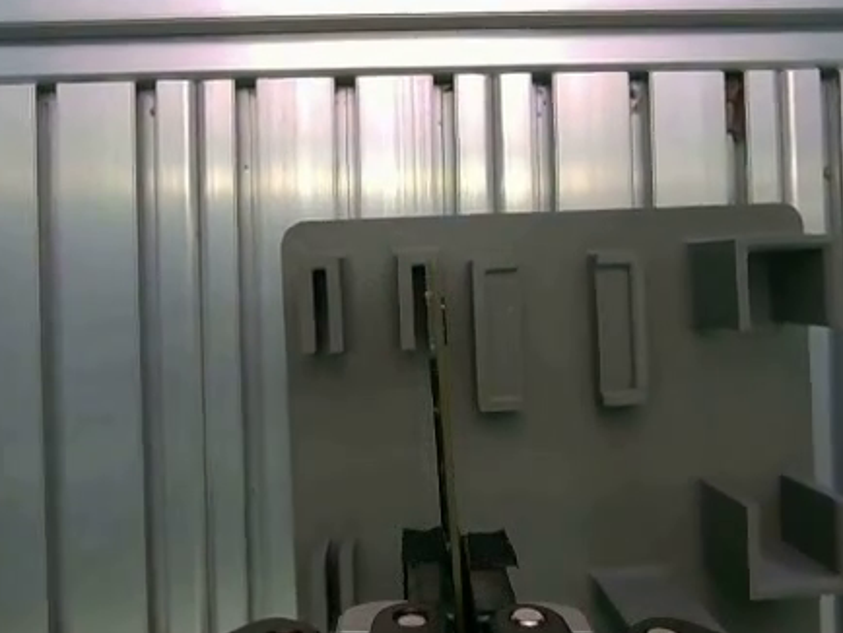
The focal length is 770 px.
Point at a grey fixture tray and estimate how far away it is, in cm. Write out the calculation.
Location: (630, 354)
Edges: (293, 450), (811, 433)
Span in the image = √((811 - 293)² + (450 - 433)²) = 518 px
Physical span ≈ 20.5 cm
Depth = focal length × physical span / span in the image = 770 × 20.5 / 518 = 30.5 cm
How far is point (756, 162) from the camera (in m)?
0.313
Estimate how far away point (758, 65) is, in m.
0.314
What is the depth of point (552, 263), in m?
0.300
